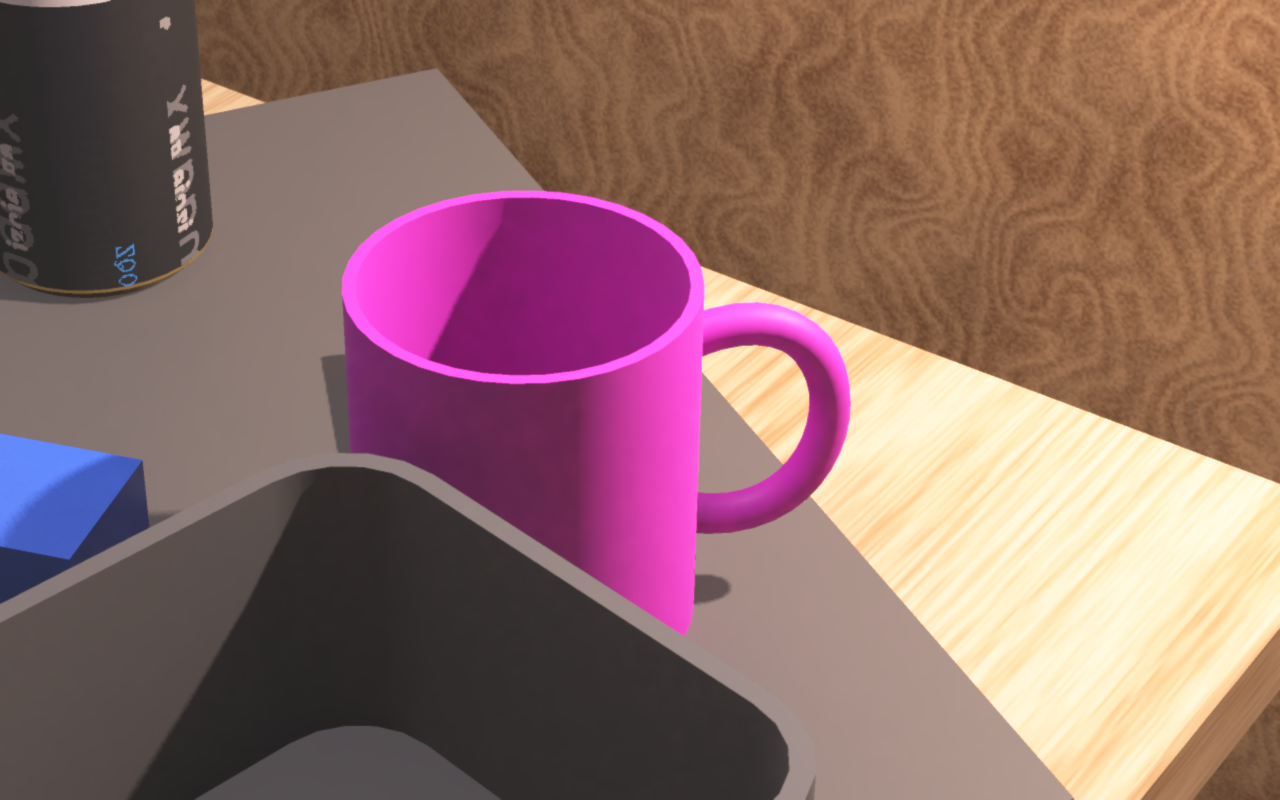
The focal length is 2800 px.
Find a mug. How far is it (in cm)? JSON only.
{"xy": [583, 429], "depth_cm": 60.2}
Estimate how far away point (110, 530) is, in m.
0.670
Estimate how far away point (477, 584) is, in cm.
58.6
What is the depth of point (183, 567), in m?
0.579
